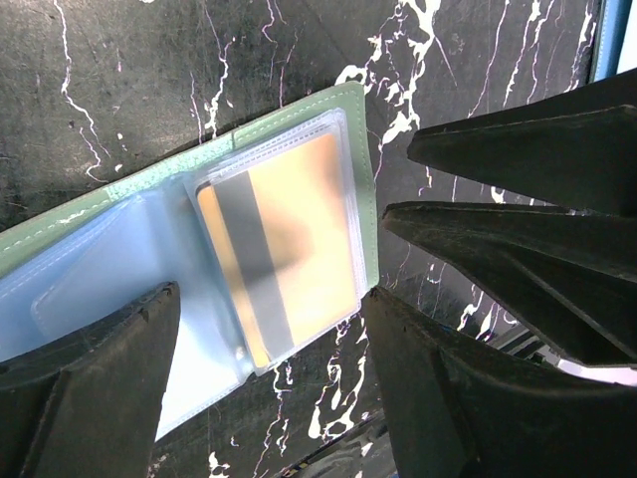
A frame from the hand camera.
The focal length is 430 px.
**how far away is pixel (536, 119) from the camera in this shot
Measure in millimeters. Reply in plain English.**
The depth of pixel (536, 119) is 130 mm.

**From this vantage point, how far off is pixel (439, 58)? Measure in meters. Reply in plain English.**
The camera is separated from pixel (439, 58) by 0.200 m.

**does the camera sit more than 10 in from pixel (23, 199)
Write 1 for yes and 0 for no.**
0

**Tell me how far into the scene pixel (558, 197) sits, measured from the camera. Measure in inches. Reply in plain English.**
From the lens, pixel (558, 197) is about 6.1 in away.

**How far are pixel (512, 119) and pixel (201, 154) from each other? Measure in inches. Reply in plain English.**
Taking depth into account, pixel (512, 119) and pixel (201, 154) are 3.8 in apart.

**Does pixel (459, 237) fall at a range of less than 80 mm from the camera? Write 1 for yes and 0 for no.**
0

